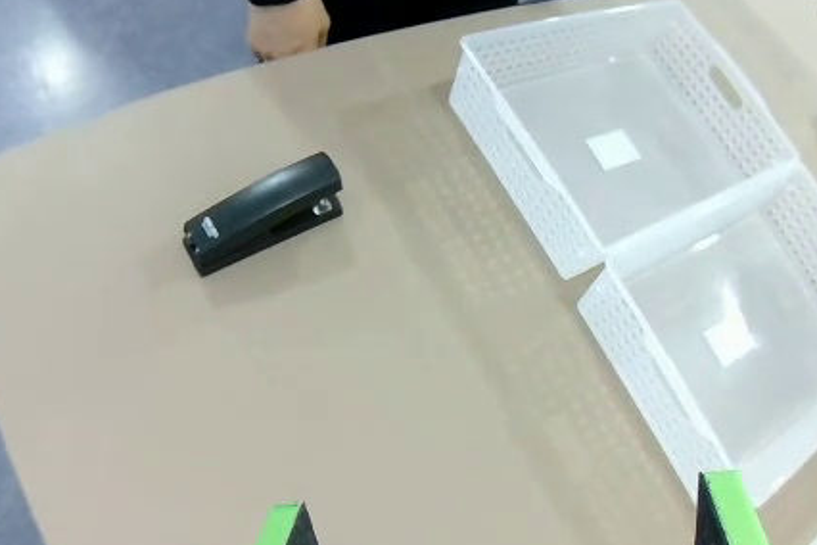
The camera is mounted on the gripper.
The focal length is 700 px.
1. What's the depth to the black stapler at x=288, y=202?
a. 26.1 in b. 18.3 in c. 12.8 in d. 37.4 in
b
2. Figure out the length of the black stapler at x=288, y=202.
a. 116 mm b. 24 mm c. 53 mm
a
